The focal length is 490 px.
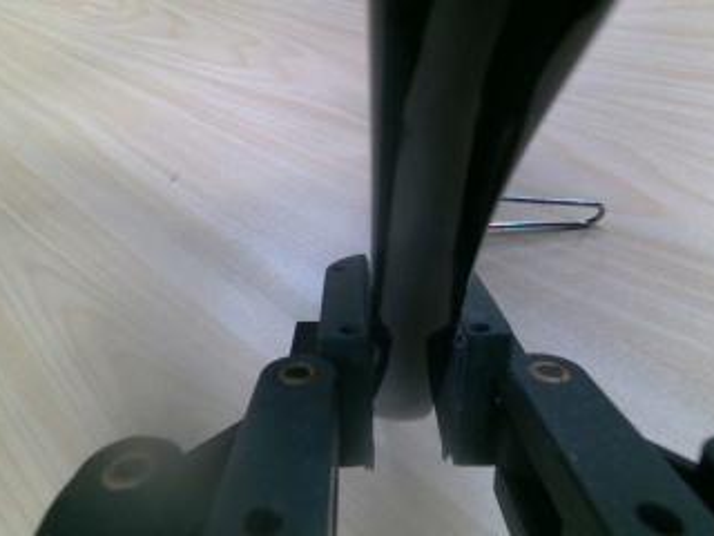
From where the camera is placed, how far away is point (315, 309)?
190 millimetres

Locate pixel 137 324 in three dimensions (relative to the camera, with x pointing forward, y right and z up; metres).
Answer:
(0.203, -0.093, -0.024)

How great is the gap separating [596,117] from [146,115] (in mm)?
247

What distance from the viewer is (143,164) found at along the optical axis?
0.863 feet

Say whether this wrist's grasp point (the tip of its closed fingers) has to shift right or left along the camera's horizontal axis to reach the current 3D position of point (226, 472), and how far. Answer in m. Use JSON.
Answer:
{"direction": "left", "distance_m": 0.022}

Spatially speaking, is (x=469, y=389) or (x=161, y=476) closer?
(x=161, y=476)

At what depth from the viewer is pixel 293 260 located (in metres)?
0.206

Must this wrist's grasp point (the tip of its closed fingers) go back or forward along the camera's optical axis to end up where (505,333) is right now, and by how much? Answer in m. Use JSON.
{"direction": "back", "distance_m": 0.038}

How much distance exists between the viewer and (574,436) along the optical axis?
2.29 inches

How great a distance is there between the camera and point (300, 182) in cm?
23.1

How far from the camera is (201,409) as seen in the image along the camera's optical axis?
0.176 meters

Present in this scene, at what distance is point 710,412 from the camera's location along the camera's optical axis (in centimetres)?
14.3

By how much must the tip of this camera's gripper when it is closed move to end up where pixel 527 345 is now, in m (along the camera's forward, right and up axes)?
(0.053, 0.050, -0.020)

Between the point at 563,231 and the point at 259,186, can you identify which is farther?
the point at 259,186

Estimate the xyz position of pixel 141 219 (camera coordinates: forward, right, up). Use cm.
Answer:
(23.8, -10.6, 2.4)

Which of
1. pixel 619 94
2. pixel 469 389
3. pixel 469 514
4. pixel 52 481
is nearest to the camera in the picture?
pixel 469 389

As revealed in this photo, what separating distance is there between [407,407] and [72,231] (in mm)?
222

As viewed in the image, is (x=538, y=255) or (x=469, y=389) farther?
(x=538, y=255)

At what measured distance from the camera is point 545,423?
0.199ft

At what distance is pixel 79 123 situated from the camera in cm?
29.9

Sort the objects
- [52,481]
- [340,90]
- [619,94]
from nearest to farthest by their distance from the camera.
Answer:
1. [52,481]
2. [619,94]
3. [340,90]

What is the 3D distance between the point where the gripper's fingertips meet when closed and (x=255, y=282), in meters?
0.104

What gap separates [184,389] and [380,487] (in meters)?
0.082

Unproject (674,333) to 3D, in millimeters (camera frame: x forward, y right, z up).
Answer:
(157, 103, -21)

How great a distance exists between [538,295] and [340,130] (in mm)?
130

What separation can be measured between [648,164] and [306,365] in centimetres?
18.5

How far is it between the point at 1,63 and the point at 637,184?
443mm
